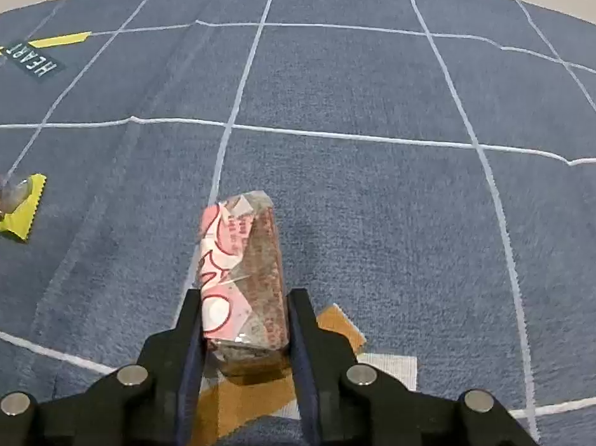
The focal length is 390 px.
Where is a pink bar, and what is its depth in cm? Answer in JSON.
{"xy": [243, 273], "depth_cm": 10.6}
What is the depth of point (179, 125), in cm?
19.9
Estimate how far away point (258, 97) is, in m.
0.208
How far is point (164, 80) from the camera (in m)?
0.231
